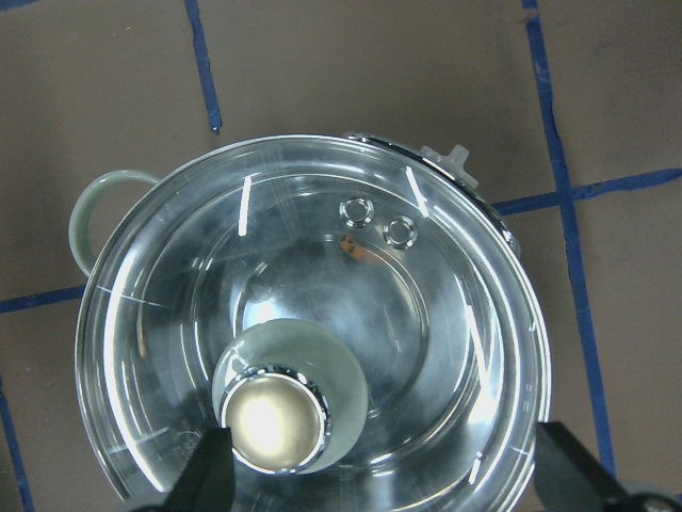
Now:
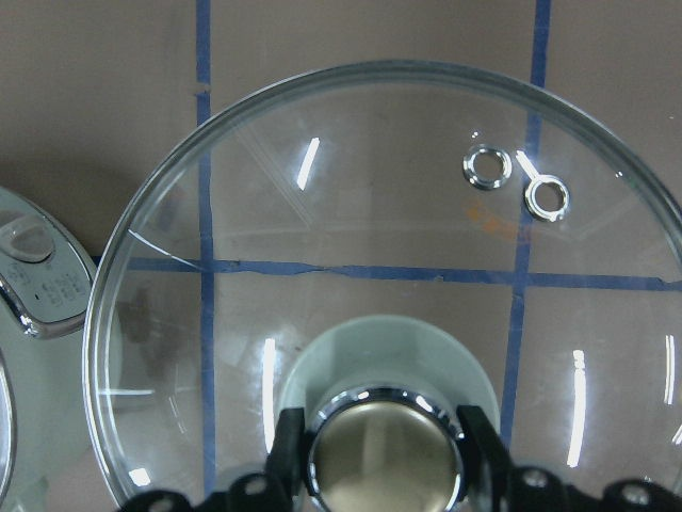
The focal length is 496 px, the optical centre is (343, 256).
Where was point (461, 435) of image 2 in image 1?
on the gripper
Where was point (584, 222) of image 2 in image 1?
out of view
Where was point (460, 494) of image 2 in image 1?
moved
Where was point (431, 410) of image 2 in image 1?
moved
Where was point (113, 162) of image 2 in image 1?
[451, 110]
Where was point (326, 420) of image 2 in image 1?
moved
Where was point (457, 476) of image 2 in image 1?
moved
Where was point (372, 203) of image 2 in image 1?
out of view
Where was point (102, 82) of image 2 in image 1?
[429, 33]
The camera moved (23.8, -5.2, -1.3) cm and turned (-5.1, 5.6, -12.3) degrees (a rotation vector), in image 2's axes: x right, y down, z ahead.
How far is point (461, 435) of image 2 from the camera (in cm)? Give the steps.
In image 1: it moves with the camera, so can't triangulate
Depth by eye ~ 13.6 cm
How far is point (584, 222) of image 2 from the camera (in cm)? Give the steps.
In image 1: out of view, so can't triangulate
Depth by eye ~ 34.7 cm
